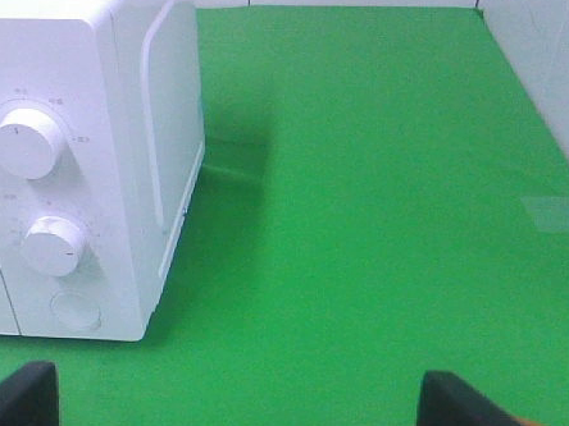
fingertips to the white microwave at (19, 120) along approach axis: 24.8 centimetres
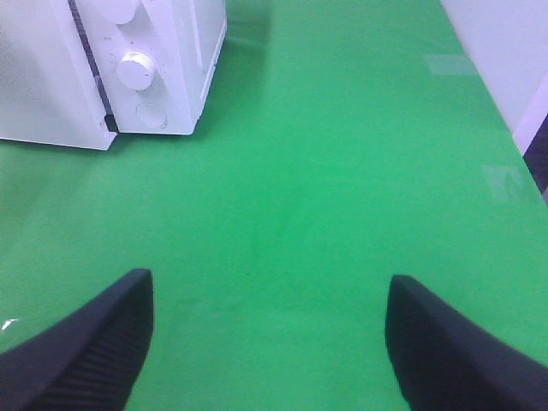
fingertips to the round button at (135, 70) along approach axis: 35.5 centimetres
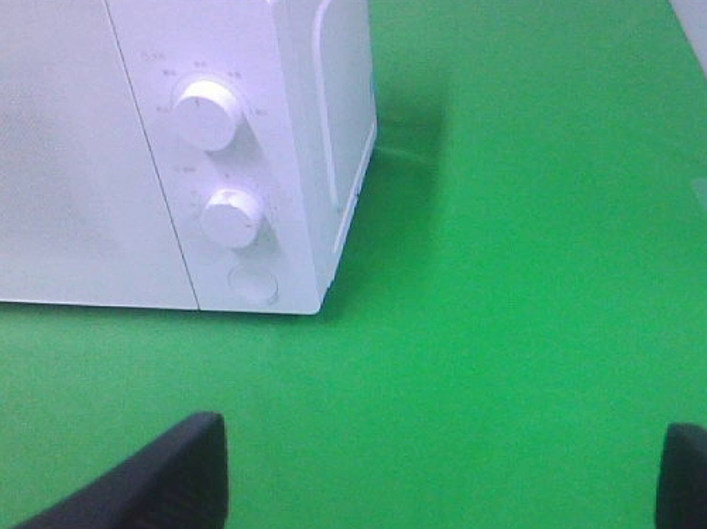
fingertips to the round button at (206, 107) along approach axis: 31.5 centimetres
